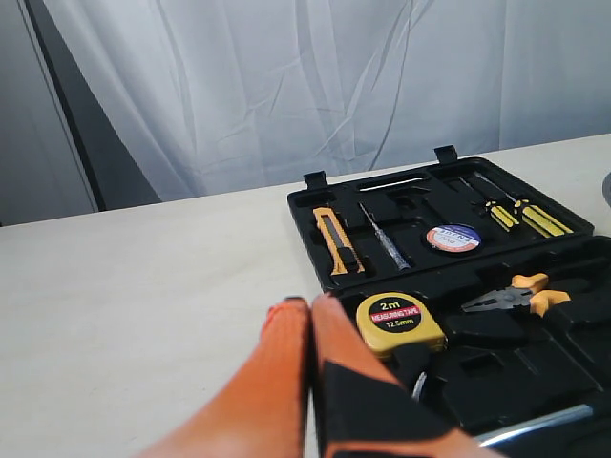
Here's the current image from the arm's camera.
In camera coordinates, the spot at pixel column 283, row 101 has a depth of 67.7cm.
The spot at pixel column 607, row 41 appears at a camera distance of 66.9cm.
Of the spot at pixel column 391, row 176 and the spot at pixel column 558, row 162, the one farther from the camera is the spot at pixel column 558, row 162.
